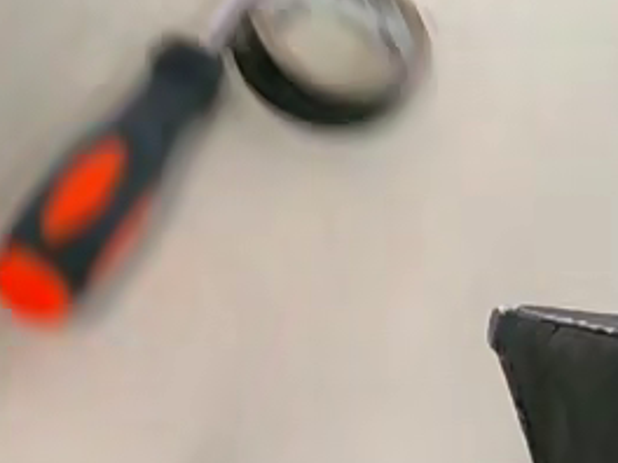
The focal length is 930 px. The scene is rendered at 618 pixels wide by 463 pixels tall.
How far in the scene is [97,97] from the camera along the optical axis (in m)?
0.257

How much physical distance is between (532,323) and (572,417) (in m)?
0.012

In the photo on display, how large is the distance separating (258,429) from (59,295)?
2.18 inches

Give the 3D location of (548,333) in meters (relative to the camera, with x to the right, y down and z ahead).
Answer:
(0.024, 0.010, 0.098)

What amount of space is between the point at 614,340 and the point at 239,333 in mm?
147

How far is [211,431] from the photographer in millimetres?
209

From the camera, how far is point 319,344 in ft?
0.756

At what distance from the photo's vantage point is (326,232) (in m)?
0.252

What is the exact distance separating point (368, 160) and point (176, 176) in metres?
0.055

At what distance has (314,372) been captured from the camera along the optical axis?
8.87 inches

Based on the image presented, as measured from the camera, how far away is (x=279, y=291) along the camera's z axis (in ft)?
0.777

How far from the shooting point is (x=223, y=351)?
22.2 centimetres

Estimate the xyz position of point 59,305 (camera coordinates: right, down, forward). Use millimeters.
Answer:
(-58, 17, 211)

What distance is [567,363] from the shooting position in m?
0.094

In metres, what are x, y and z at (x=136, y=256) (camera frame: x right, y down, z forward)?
(-0.043, 0.006, 0.232)

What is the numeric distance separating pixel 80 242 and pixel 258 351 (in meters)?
0.050

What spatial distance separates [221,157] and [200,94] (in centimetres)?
1.9

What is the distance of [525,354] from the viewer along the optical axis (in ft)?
0.338
